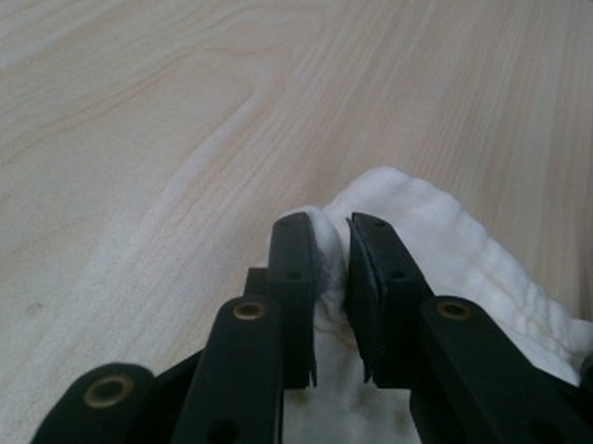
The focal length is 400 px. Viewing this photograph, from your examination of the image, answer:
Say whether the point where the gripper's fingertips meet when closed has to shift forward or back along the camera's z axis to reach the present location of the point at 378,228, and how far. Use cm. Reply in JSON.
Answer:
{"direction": "back", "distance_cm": 2.1}

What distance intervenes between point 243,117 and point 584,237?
14.8cm

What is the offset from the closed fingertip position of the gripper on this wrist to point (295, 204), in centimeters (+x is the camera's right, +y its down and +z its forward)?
(-0.8, -1.3, 1.6)

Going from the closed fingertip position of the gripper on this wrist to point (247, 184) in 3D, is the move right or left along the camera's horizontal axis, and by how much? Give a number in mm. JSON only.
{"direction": "left", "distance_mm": 24}

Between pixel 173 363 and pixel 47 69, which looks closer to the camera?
pixel 173 363

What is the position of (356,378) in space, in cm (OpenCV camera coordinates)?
(1.4, 3.5, 9.1)

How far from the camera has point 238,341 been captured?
2.38 inches

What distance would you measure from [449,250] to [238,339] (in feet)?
0.269

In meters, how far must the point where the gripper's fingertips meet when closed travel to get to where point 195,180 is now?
0.045

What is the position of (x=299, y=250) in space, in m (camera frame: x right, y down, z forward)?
(0.001, 0.006, 0.084)

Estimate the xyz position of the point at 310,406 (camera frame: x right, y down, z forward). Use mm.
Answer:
(3, 40, 86)

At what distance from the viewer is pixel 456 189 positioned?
15.7 centimetres

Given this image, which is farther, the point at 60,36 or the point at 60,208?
the point at 60,36

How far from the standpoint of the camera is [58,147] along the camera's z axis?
113 mm

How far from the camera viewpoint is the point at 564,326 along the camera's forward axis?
123 millimetres

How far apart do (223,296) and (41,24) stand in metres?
0.111

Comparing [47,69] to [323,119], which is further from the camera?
[323,119]

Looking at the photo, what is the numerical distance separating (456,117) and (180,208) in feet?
0.425

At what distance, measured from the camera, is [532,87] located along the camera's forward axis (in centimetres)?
21.4

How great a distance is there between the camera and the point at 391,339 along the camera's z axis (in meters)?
0.073

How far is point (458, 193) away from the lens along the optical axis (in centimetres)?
15.6

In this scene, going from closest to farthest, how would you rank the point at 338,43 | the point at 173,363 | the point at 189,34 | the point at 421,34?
the point at 173,363, the point at 189,34, the point at 338,43, the point at 421,34

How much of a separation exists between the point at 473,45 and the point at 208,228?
0.602ft

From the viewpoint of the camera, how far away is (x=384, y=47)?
18.9 centimetres

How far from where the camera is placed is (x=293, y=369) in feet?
0.235

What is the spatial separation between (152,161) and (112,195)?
0.053 feet

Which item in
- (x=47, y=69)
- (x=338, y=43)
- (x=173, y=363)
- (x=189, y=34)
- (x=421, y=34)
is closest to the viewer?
(x=173, y=363)
